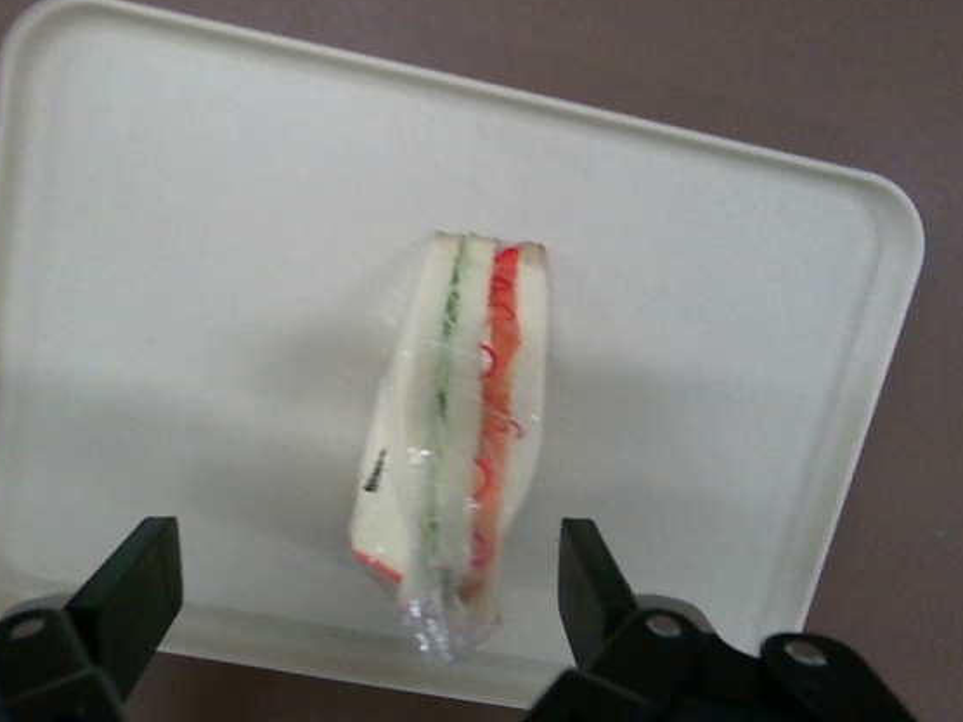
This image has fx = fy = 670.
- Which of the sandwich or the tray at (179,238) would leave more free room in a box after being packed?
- The sandwich
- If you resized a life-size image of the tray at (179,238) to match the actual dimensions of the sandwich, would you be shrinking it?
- Yes
